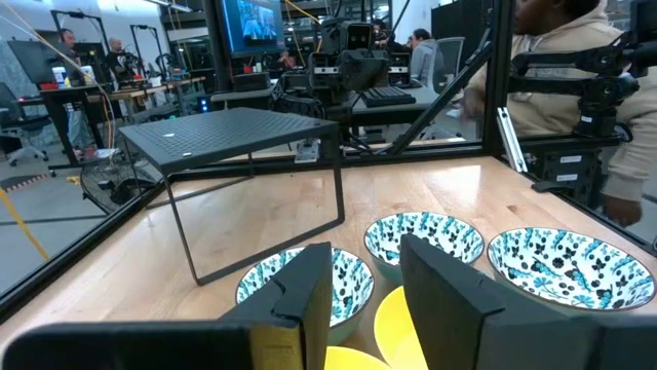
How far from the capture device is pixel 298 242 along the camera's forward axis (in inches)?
18.47

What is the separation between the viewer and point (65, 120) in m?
3.827

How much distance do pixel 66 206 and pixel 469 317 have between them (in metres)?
3.902

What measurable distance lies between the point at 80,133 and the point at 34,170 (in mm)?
790

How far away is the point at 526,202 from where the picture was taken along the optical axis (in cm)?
51.2

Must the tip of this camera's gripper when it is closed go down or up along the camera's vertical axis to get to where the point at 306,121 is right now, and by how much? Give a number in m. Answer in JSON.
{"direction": "up", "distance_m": 0.114}

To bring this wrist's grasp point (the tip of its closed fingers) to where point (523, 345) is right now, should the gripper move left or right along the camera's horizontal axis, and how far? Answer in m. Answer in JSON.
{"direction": "right", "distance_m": 0.017}

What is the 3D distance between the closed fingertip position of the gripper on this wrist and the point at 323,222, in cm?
40.8

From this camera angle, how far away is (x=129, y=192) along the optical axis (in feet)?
7.517

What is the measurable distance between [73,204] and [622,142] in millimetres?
3861

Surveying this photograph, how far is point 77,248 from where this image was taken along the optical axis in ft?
1.556

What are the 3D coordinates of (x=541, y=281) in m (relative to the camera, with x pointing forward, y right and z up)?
(0.342, 0.219, -0.096)

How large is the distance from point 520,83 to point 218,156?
0.712 m

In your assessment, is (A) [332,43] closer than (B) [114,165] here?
Yes

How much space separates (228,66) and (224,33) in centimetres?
10.1

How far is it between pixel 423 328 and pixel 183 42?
5.806 m

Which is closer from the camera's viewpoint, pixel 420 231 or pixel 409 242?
pixel 409 242

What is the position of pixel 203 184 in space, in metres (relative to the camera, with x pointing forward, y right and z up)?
(0.734, -0.282, 0.009)

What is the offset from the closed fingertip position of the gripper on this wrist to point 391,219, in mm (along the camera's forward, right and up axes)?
(282, 61, -17)

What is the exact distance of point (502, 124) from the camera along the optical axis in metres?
0.690

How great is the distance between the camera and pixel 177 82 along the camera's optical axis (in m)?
4.926

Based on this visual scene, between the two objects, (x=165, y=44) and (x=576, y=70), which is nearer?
(x=576, y=70)

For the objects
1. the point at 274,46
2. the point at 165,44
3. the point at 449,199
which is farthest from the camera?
the point at 165,44

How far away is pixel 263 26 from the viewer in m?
1.329

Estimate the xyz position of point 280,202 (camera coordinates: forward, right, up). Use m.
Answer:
(0.599, -0.091, -0.026)

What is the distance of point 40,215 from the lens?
2901mm

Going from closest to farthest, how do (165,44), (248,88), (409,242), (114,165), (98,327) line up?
(98,327) < (409,242) < (248,88) < (114,165) < (165,44)
